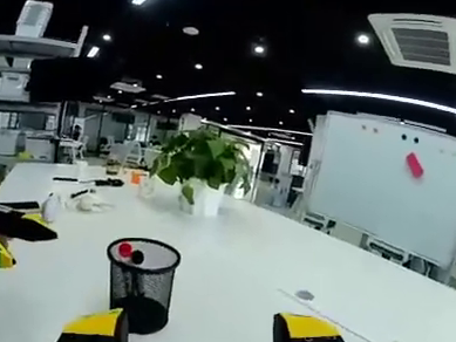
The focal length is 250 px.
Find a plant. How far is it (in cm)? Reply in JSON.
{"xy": [199, 154], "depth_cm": 77.7}
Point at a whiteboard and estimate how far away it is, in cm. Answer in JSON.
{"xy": [366, 189], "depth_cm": 104.0}
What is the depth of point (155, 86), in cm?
499.1
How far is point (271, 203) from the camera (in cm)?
503.6
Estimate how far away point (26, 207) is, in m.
0.584
